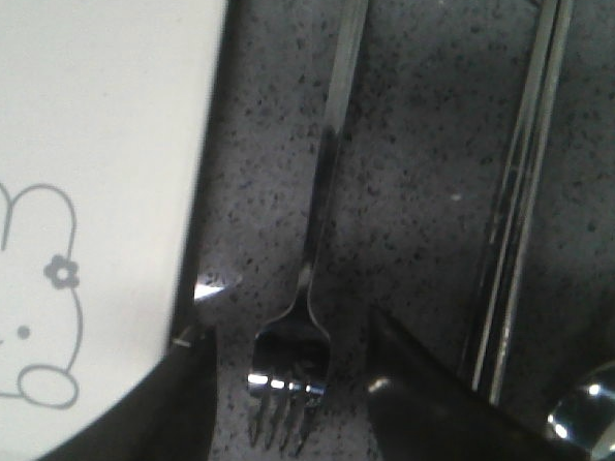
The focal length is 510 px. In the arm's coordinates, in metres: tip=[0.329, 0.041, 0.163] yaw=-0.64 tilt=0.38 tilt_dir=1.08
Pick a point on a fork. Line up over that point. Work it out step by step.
Fork: at (288, 372)
Going straight down, the gripper lands at: (304, 323)
Offset right in the image ≈ -0.006 m
Offset up in the image ≈ -0.016 m
Image right, in the arm's axes = (cos(yaw), sin(yaw)) = (cos(-0.64), sin(-0.64)) = (0.802, -0.597)
Image up, in the arm's axes = (-sin(yaw), cos(yaw)) = (0.597, 0.802)
Move = offset right × image right + offset up × image up = -0.006 × (0.802, -0.597) + (-0.016) × (0.597, 0.802) = (-0.014, -0.009) m
Target = tip + move = (0.329, 0.041) + (-0.014, -0.009) = (0.315, 0.032) m
Distance to move = √((-0.014)² + (-0.009)²) = 0.017 m
Lined up to begin with (within 0.02 m)? 0.017 < 0.02, so yes
